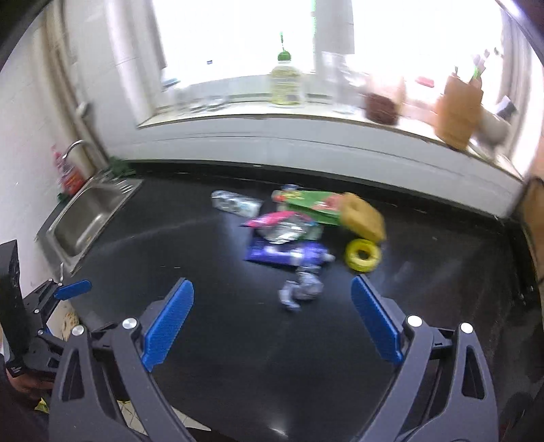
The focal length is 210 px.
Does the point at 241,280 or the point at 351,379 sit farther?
the point at 241,280

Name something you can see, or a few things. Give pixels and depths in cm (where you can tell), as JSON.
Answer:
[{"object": "green box", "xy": [313, 204], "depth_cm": 37.2}, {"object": "steel sink", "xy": [87, 218]}, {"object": "flat purple packet", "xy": [286, 254], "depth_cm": 35.1}, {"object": "brown block", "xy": [457, 109]}, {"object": "yellowish bottle", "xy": [286, 85], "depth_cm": 35.8}, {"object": "crumpled silver-blue wrapper", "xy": [301, 291], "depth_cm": 29.8}]

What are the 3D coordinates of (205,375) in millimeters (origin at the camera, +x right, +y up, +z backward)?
(-101, -225, -235)

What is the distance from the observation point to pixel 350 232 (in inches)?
15.21

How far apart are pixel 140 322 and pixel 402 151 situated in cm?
45.6

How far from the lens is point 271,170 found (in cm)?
48.2

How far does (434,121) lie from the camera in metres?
0.294

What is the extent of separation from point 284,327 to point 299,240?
0.488ft

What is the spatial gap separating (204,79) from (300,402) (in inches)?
27.40

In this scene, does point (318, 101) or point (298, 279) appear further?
point (318, 101)

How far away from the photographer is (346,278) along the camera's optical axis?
325mm

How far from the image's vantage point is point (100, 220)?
0.498m

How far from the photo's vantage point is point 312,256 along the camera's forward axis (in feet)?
1.098

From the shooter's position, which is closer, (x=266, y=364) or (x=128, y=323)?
(x=128, y=323)

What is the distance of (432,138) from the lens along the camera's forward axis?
294 millimetres

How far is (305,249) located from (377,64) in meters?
0.387

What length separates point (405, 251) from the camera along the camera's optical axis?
1.125 ft

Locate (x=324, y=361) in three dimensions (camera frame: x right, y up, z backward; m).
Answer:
(0.071, -0.194, -0.242)
